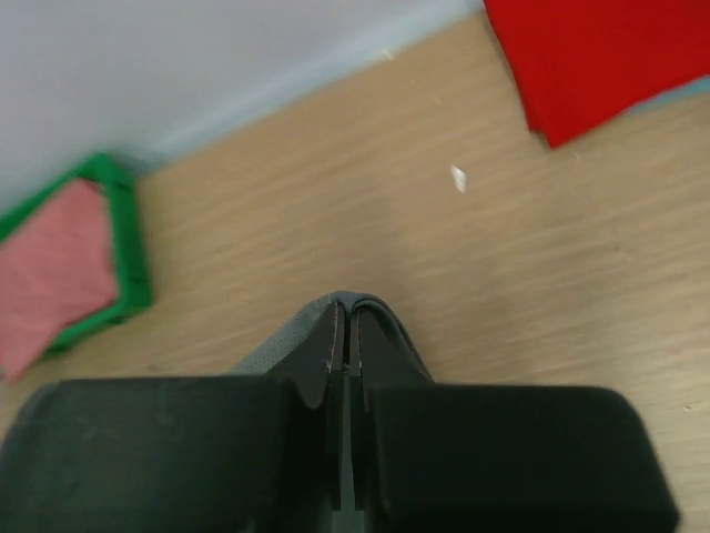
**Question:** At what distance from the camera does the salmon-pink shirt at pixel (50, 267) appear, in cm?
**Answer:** 64.1 cm from the camera.

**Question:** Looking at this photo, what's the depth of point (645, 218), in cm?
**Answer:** Estimated at 39.6 cm.

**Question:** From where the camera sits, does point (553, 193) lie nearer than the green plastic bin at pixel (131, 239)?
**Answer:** Yes.

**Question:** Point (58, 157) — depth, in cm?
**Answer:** Somewhere near 62.9 cm.

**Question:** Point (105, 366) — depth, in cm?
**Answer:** It's 61.9 cm away.

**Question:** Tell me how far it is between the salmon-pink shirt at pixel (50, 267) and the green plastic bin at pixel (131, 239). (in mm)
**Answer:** About 147 mm apart.

